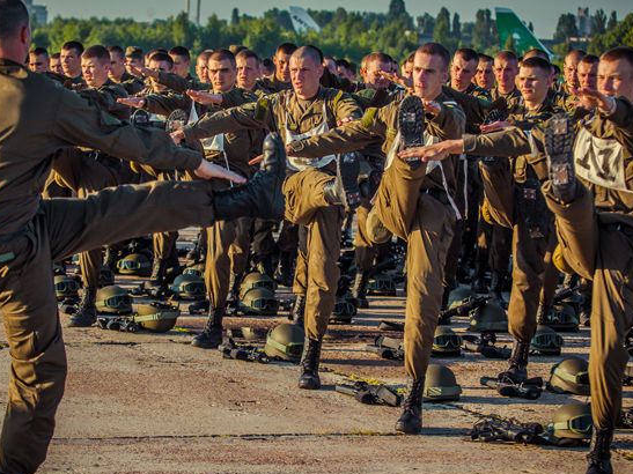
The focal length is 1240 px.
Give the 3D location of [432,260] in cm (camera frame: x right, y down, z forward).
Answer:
(80, 16, 860)

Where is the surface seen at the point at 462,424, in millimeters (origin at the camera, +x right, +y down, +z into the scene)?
(1011, 1304, 8628)

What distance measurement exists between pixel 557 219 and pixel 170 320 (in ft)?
16.5

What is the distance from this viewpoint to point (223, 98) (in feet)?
41.1

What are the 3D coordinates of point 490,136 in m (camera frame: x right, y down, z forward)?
(1.11, -0.64, 7.95)

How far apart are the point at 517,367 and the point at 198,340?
113 inches

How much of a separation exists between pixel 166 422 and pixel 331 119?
3.25m

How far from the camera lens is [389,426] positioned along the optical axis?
8.48 metres

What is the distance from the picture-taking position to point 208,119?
35.4ft

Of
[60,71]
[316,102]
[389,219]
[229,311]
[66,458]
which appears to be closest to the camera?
[66,458]

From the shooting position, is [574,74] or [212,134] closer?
[212,134]

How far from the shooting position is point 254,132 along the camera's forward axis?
12763 mm

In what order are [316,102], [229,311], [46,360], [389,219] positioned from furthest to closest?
1. [229,311]
2. [316,102]
3. [389,219]
4. [46,360]

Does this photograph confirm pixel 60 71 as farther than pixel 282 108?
Yes

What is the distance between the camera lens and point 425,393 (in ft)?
30.5

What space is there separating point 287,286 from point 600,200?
24.5 ft

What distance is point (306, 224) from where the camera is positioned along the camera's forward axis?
1022 cm

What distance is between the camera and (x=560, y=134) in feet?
22.8

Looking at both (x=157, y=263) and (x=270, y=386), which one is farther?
(x=157, y=263)

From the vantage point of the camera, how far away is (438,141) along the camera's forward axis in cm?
865

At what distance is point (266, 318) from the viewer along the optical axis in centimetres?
1264

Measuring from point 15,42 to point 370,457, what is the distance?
3307mm

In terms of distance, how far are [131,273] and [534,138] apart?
27.9ft
